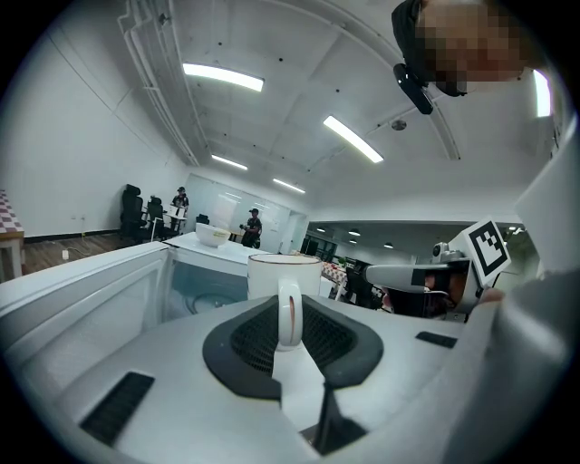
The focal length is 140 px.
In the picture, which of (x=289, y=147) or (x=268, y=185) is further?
(x=268, y=185)

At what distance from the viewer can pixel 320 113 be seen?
7.642 feet

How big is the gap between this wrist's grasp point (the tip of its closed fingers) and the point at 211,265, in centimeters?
24.6

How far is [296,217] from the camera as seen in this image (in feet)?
19.73

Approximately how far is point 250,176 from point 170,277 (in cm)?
582.2

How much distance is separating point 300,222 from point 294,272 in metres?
5.85

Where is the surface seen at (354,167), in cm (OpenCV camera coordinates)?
(202.1, -191.8, 373.8)

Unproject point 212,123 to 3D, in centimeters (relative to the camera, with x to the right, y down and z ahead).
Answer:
(-242.7, -337.9, 336.3)

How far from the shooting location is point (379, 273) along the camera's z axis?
14.9 centimetres

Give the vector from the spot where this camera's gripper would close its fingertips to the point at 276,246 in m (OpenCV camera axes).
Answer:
(-0.516, 0.646, 5.632)

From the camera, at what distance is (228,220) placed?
16.656 ft

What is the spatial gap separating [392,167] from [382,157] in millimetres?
1397

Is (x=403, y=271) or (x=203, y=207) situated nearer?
(x=403, y=271)

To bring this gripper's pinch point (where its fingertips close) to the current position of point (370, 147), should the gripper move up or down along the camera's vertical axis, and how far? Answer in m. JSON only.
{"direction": "up", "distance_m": 1.351}

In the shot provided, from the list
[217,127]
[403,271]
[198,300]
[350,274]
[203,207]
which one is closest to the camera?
[403,271]

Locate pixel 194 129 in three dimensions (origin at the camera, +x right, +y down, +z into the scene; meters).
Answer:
(-2.981, -3.182, 3.216)

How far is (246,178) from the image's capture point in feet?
17.51

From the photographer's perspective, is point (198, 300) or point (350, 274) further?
point (350, 274)

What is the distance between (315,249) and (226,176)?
449.2 centimetres

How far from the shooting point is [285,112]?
256.4cm

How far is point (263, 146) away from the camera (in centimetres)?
419.6

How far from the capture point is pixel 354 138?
67.51 inches

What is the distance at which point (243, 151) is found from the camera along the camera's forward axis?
177.27 inches

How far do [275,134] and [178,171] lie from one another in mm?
3586

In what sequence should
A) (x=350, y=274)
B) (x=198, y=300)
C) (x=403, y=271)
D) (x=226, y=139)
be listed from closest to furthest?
(x=403, y=271) < (x=198, y=300) < (x=350, y=274) < (x=226, y=139)

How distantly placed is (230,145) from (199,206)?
2542 millimetres

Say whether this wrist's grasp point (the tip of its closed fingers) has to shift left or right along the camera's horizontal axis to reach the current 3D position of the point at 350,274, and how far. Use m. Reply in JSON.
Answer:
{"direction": "right", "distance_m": 0.938}
